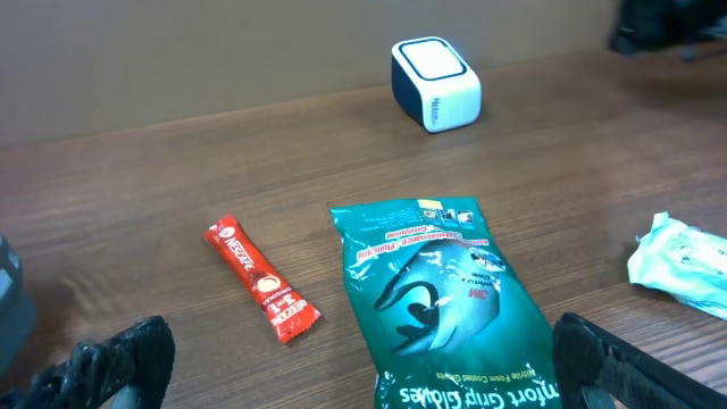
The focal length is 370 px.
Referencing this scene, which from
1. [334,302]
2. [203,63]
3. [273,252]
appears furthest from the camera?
[203,63]

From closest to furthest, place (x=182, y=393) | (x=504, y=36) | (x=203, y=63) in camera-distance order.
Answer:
(x=182, y=393) → (x=203, y=63) → (x=504, y=36)

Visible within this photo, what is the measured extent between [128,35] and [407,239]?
477 millimetres

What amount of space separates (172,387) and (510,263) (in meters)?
0.27

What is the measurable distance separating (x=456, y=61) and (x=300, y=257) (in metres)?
0.34

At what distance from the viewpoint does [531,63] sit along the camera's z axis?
0.67 meters

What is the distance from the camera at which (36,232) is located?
0.38 m

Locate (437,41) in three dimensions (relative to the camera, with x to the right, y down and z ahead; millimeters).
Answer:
(104, -231, 517)

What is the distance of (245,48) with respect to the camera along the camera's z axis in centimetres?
54.1

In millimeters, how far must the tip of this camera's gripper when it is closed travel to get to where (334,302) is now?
202

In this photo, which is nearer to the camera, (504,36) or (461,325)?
(461,325)

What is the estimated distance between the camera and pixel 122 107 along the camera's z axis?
54.3cm

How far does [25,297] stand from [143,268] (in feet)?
0.29

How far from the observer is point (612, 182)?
1.279 ft

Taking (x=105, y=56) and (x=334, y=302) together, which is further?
(x=105, y=56)

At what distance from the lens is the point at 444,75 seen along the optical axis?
0.47 meters

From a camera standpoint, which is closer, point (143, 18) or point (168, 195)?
point (168, 195)

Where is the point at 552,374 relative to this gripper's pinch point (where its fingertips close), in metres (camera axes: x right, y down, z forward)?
(0.115, 0.069, 0.127)

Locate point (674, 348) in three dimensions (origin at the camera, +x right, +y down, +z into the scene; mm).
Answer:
(210, 96, 247)

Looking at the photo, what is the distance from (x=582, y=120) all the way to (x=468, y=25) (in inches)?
10.00

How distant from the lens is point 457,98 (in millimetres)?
472

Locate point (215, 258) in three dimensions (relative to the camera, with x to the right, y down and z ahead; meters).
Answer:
(-0.136, 0.048, 0.336)

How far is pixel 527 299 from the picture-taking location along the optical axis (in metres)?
0.26

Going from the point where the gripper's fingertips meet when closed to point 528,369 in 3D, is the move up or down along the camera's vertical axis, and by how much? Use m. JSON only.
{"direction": "down", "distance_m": 0.067}

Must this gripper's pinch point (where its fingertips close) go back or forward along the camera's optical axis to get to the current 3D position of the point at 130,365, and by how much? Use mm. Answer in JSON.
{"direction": "back", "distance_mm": 19}

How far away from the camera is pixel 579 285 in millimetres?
290

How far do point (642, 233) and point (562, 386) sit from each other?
31.7 cm
